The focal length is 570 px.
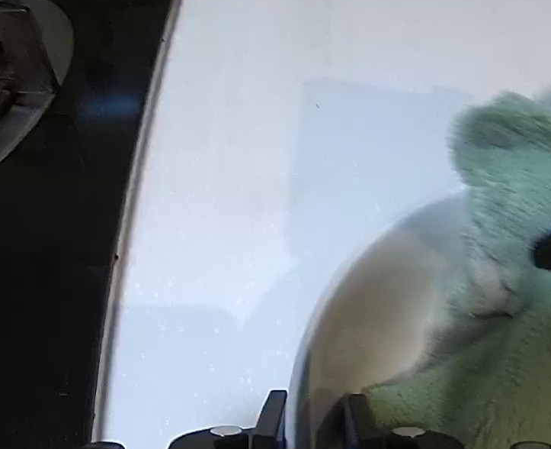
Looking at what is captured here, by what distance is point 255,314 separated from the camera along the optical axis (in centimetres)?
21.4

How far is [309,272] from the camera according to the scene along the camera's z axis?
22.4 cm

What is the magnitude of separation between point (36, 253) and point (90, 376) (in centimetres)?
6.3

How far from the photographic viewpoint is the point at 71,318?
211 millimetres

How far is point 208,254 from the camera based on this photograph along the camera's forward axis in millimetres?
230

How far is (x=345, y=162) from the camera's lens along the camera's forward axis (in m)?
0.26

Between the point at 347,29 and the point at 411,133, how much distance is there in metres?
0.09

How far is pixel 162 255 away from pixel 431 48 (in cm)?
18.8

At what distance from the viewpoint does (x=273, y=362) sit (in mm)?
202

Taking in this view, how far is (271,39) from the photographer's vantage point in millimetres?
308

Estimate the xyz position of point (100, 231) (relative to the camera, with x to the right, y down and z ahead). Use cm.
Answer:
(-7.4, 0.2, 23.3)

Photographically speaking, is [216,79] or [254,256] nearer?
[254,256]

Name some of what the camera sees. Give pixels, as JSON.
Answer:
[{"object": "white bowl", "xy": [340, 341]}, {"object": "pale green towel", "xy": [546, 372]}]

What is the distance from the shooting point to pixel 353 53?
30.1 cm

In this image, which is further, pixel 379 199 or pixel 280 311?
pixel 379 199

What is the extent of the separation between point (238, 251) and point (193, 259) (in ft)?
0.06

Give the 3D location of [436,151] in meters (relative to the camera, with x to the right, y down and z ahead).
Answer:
(0.075, -0.035, 0.259)
